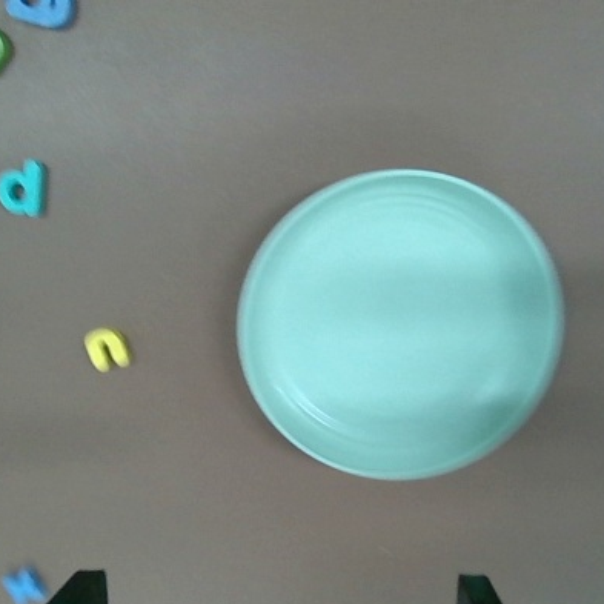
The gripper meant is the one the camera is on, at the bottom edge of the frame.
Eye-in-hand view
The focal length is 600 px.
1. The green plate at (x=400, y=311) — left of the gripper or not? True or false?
false
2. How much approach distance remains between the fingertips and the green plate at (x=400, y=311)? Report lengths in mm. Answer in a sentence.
Moving straight along its axis, the tool tip reaches the level of the green plate at (x=400, y=311) after 231 mm.
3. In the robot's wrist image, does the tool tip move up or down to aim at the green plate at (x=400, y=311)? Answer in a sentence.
To point right at the green plate at (x=400, y=311), the image-frame shift for the gripper is up.
